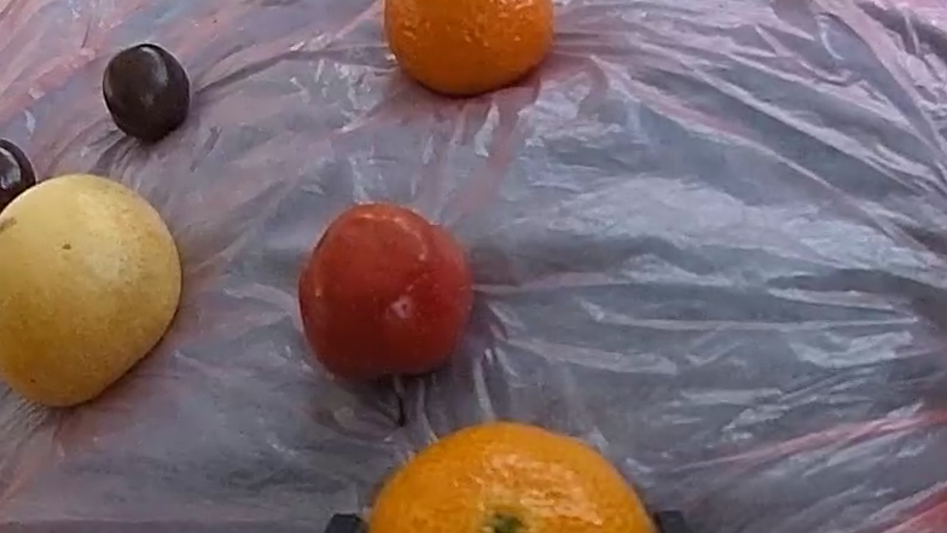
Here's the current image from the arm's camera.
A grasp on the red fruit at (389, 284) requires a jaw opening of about 0.031 m.
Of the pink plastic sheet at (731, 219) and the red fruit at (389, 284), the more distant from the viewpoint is the pink plastic sheet.
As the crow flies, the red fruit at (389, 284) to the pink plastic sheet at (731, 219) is 0.071 m.
